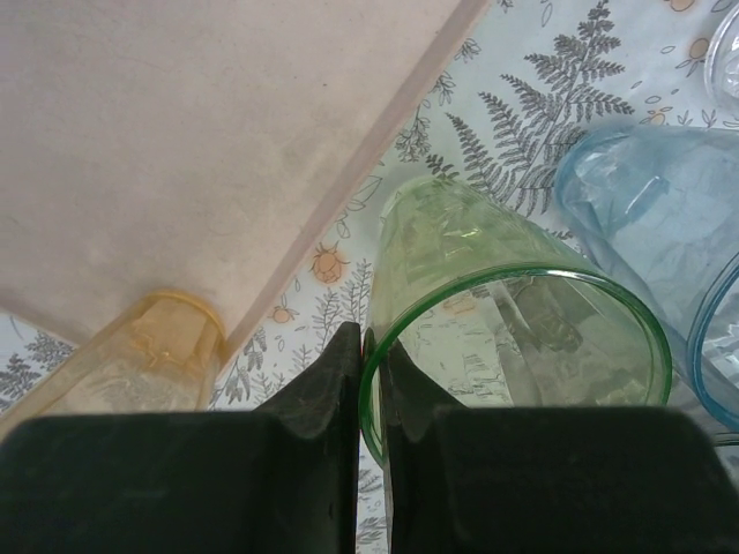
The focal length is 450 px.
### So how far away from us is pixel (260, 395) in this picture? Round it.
Depth: 31 centimeters.

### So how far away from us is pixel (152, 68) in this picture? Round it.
Depth: 21 centimeters.

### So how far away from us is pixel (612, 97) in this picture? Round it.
Depth: 22 centimeters.

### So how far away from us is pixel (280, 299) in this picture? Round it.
Depth: 27 centimeters.

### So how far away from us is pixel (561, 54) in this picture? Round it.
Depth: 21 centimeters.

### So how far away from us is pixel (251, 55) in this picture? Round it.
Depth: 21 centimeters.

